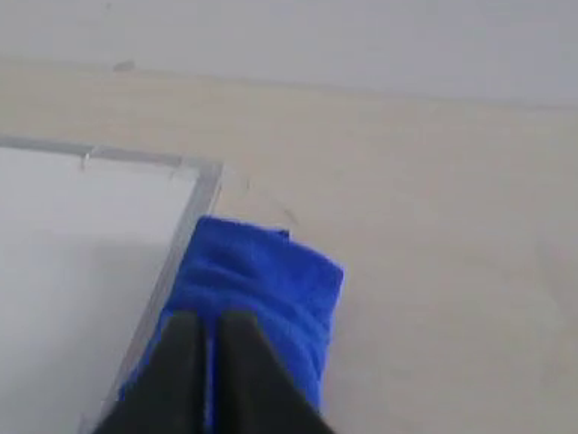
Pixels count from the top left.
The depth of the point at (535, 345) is 415 millimetres.
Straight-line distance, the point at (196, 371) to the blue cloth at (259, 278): 298 millimetres.
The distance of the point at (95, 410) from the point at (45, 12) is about 456 millimetres.
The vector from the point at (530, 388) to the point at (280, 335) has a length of 129 millimetres.
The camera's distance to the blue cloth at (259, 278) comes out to 393 millimetres.
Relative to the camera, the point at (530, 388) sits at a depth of 388 millimetres.
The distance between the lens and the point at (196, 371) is 96 millimetres.
